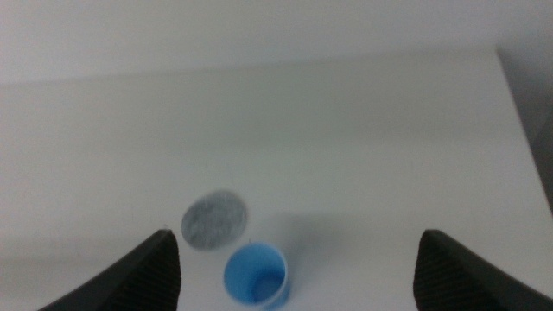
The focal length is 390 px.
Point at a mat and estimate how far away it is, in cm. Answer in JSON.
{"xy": [214, 219], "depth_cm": 54.0}
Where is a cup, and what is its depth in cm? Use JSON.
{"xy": [256, 276], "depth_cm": 46.5}
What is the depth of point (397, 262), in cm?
45.9
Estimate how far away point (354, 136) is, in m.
0.575
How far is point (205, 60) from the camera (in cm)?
70.4
